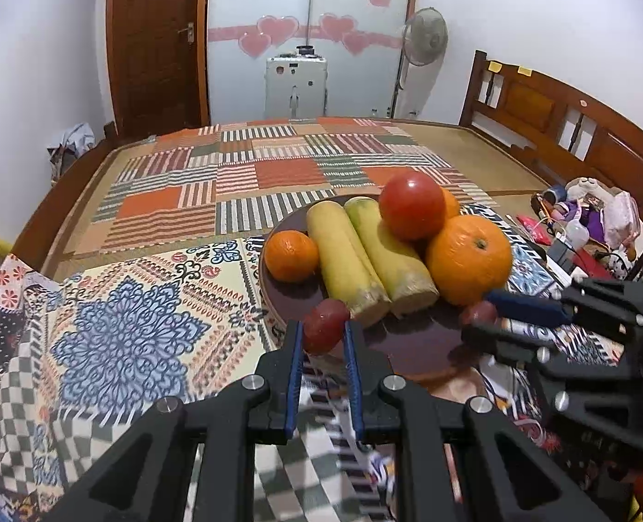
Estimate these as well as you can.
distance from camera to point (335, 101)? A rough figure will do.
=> 1.91 meters.
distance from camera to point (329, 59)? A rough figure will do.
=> 1.67 meters.
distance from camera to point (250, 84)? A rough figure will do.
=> 1.66 meters.
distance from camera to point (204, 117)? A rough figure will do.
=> 1.69 meters.
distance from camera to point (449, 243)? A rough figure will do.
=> 0.17 meters.
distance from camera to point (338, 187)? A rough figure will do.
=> 0.71 meters.
